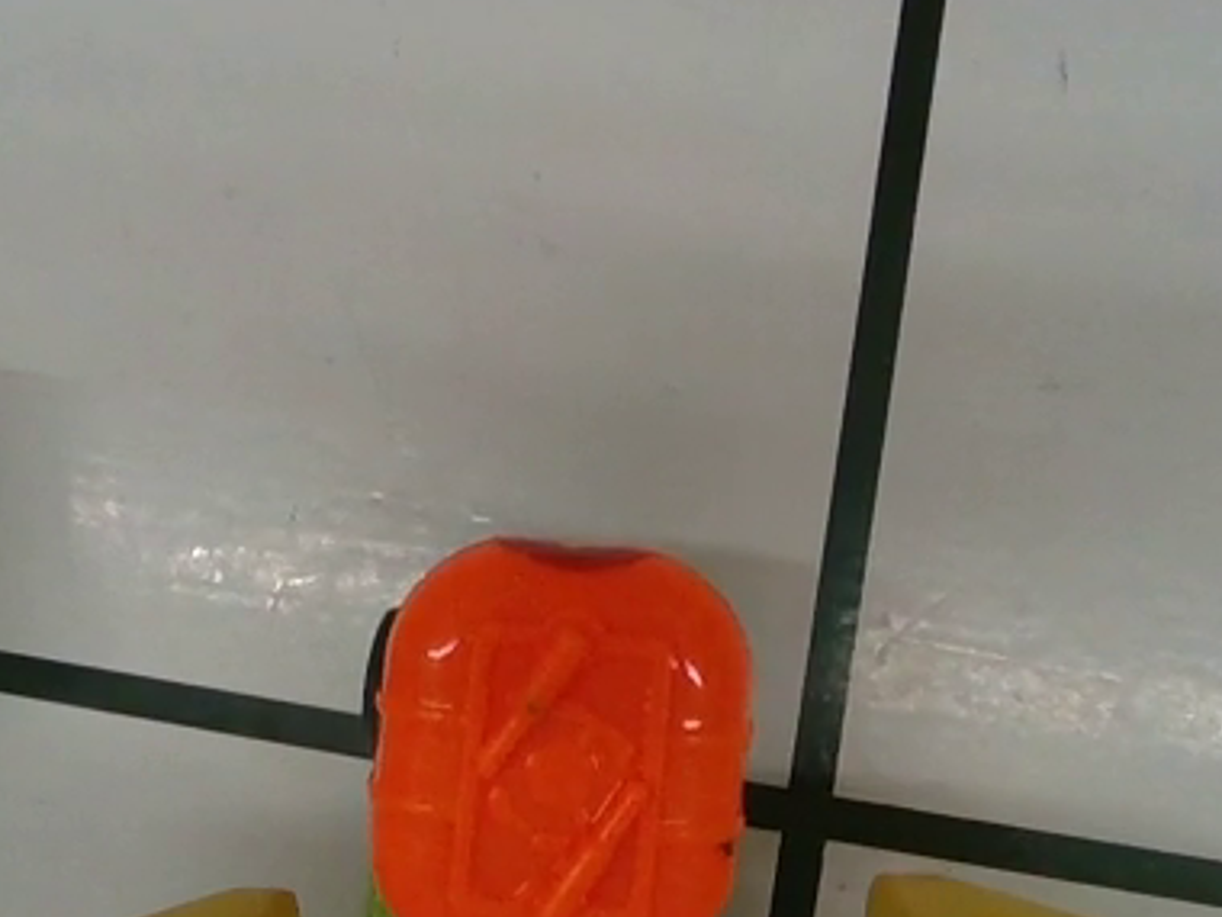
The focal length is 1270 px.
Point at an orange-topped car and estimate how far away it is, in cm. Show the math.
Location: (557, 686)
Edge pixels: (373, 819), (735, 849)
Size in the image = √((735 - 373)² + (849 - 819)²) = 363 px
True size ≈ 2.4 cm
Distance from the camera = focal length × true size / size in the image = 1270 × 2.4 / 363 = 8.4 cm
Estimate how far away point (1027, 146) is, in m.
0.116
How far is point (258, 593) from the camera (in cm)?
12.1
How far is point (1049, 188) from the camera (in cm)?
11.5
